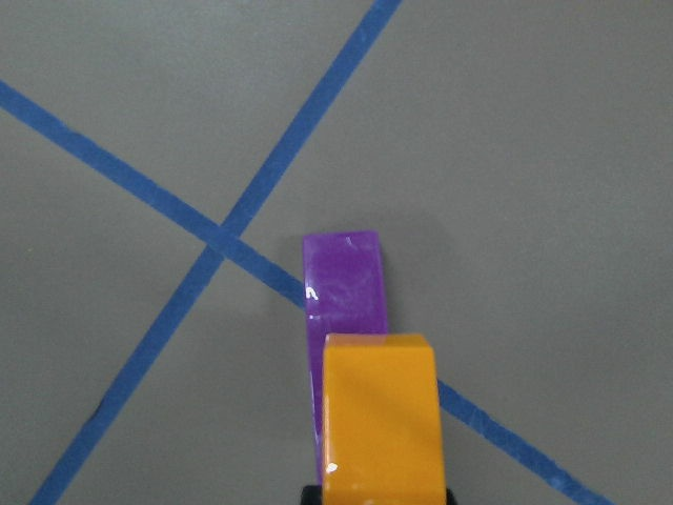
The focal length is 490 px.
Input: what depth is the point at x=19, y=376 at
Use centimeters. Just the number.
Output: 21.6
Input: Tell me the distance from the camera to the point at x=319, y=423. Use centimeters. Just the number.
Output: 18.5
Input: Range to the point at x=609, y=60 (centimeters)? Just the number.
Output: 21.3
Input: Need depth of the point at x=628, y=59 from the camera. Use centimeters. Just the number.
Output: 21.3
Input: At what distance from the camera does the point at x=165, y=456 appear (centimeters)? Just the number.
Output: 21.6
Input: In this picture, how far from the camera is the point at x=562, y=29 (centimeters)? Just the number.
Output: 21.3
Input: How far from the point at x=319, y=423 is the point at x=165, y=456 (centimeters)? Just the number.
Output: 8.1
